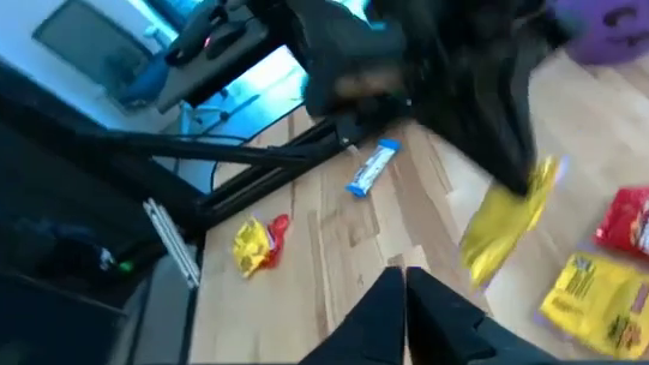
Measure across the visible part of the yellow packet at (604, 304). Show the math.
Actual span: about 7.0 cm
Opposite edges: (585, 343), (625, 265)
Span in pixels = sqrt((625 - 585)^2 + (343 - 265)^2) = 88 px
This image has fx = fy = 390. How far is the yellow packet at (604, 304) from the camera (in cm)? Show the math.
Distance = focal length * actual span / span in pixels = 390 * 7.0 / 88 = 31.0 cm
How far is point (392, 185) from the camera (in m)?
0.505
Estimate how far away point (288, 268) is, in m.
0.524
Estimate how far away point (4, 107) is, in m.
0.466
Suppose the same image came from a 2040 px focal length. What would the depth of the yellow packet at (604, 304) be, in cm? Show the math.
Distance = focal length * actual span / span in pixels = 2040 * 7.0 / 88 = 162.3 cm
